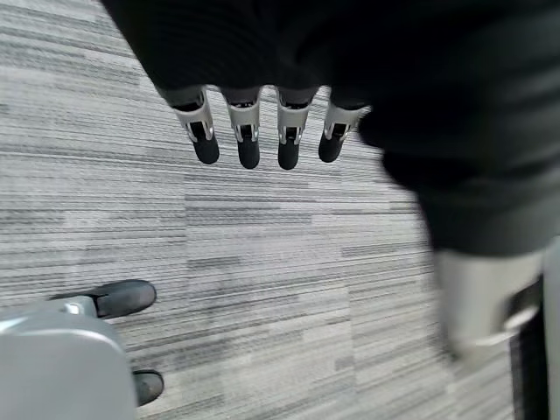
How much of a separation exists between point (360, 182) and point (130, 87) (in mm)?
633

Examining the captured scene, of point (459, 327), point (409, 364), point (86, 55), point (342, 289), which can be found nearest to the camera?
point (459, 327)

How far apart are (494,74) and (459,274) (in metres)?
0.070

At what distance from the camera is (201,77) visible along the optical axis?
8.1 cm

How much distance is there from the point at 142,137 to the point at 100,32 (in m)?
0.228

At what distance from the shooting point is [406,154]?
0.066 meters

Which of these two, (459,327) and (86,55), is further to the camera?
(86,55)

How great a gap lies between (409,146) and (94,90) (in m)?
0.697

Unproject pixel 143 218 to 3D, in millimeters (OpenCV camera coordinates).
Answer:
(-301, -16, 579)

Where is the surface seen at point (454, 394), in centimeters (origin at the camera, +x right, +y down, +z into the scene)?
(59.5, 59.5, 96.3)

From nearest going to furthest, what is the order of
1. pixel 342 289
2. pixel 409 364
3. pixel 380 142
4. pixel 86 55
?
1. pixel 380 142
2. pixel 86 55
3. pixel 342 289
4. pixel 409 364

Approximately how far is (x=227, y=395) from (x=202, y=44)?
2.317 feet

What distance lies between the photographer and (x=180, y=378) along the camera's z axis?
0.583 meters

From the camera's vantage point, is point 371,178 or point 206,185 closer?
point 206,185

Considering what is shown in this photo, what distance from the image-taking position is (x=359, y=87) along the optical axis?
60 mm

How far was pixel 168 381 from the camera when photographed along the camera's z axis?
1.879 feet

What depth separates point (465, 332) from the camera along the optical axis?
11.7 centimetres

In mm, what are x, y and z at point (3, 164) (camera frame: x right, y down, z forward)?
(-513, -112, 493)

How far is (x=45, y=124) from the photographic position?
1.710ft

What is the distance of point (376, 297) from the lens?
83.1 cm

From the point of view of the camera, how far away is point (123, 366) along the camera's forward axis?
259 millimetres

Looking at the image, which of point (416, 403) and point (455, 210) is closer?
point (455, 210)

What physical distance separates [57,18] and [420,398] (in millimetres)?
1367
